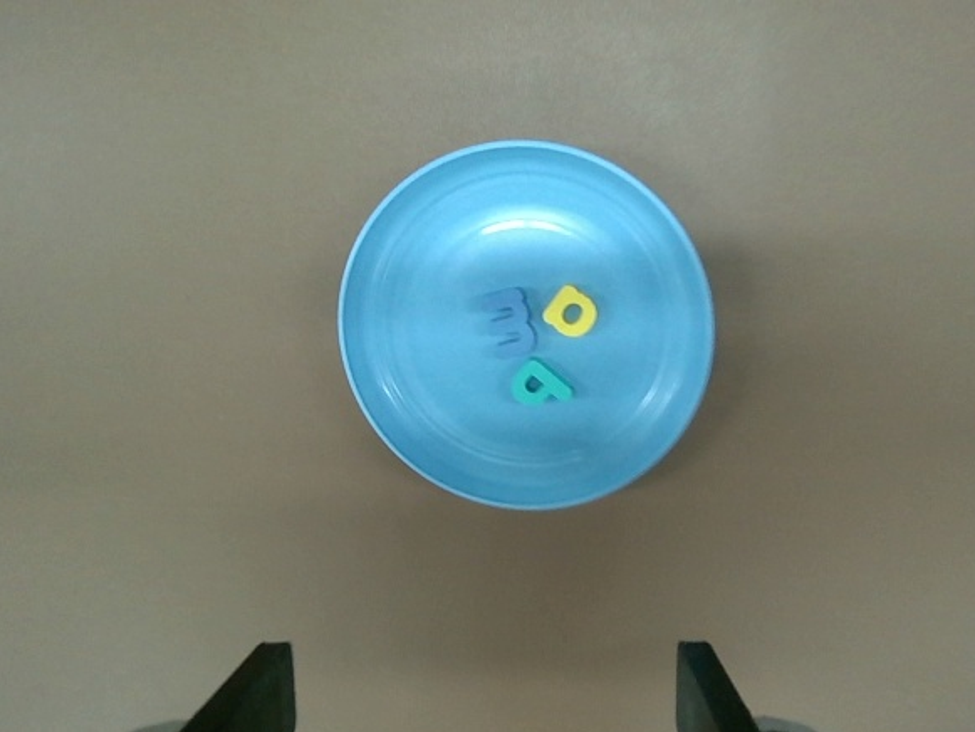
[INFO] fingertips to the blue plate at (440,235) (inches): 9.4
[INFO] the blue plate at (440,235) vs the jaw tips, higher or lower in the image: higher
